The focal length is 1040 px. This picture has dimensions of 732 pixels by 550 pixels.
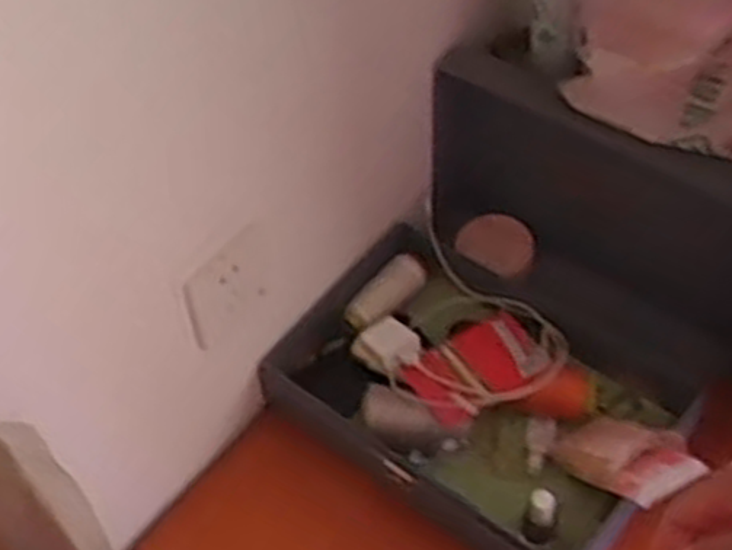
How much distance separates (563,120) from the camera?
37.41 inches

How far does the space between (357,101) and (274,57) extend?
5.03 inches

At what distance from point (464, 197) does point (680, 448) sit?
0.39 m

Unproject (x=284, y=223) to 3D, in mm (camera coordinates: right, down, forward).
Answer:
(-118, -75, 1493)

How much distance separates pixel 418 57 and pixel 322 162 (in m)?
0.21

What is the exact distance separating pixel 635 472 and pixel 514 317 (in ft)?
0.71

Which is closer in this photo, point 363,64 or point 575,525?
point 575,525

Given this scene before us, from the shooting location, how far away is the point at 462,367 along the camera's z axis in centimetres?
100.8

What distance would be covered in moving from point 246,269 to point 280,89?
0.53 m

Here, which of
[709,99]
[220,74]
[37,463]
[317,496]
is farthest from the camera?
[220,74]

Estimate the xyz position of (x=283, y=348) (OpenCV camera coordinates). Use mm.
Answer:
(-85, 75, 1061)

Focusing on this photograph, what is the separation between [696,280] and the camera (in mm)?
988

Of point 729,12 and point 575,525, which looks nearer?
point 729,12

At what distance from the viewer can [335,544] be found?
0.92 m

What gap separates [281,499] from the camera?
0.95m

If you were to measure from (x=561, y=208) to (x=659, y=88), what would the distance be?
0.22m

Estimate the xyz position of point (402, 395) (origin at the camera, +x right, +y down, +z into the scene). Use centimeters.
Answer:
(3.4, 11.4, 98.8)

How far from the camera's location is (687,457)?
872mm

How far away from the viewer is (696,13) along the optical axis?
2.541 ft

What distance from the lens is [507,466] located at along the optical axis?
3.196ft

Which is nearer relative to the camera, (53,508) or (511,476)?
(53,508)

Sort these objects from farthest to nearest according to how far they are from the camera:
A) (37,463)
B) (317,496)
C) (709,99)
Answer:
(317,496)
(709,99)
(37,463)

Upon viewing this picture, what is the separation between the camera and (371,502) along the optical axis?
0.94 m
